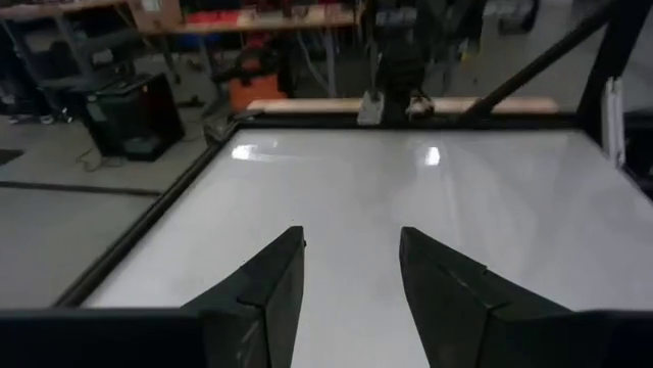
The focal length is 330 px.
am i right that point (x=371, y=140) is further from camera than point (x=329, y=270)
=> yes
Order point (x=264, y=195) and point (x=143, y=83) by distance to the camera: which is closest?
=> point (x=264, y=195)
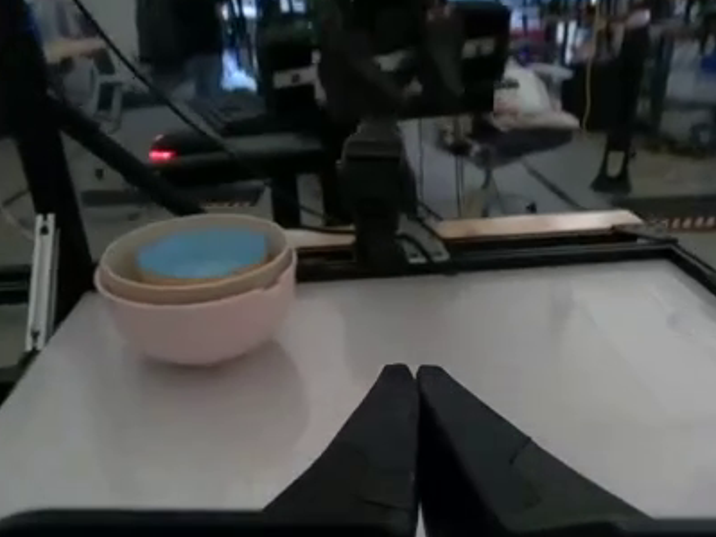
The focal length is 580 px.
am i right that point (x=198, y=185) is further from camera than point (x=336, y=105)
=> yes
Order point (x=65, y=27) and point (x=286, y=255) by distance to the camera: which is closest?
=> point (x=286, y=255)
